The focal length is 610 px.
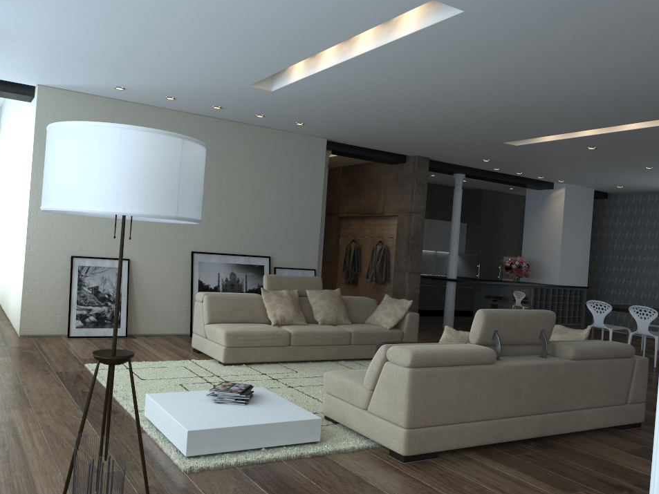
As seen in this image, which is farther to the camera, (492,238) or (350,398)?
(492,238)

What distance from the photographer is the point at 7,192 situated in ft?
34.2

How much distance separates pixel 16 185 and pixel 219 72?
178 inches

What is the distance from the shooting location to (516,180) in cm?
1201

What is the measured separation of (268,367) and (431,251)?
28.9ft

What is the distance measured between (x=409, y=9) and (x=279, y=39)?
4.17 ft

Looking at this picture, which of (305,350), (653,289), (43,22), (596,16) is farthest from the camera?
(653,289)

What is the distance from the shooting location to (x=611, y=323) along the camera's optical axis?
13258mm

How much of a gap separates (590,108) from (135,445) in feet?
18.1

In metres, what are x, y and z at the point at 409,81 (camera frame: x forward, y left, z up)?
(6.02, -0.78, 1.63)

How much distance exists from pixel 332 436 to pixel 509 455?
1194mm

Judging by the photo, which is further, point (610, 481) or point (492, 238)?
point (492, 238)

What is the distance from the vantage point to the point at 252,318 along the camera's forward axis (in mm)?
6992

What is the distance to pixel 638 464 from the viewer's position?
4.09m

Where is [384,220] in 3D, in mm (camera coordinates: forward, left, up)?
(11173, -996, 479)

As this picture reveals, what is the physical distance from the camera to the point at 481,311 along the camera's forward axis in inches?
170

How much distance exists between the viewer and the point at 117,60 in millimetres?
6059

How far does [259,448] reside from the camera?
148 inches

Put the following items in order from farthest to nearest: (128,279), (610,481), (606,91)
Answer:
(128,279) → (606,91) → (610,481)

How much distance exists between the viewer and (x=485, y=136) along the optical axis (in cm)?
836

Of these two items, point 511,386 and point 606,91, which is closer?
point 511,386

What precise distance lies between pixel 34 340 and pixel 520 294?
853 cm

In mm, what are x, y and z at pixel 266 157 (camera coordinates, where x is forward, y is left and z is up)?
(8875, 909, 1299)
